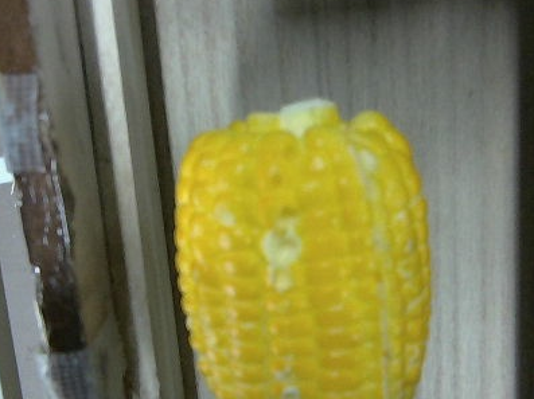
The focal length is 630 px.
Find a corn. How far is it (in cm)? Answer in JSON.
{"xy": [301, 238], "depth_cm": 10.8}
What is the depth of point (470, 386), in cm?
23.3
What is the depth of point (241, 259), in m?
0.110
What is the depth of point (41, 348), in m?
0.149
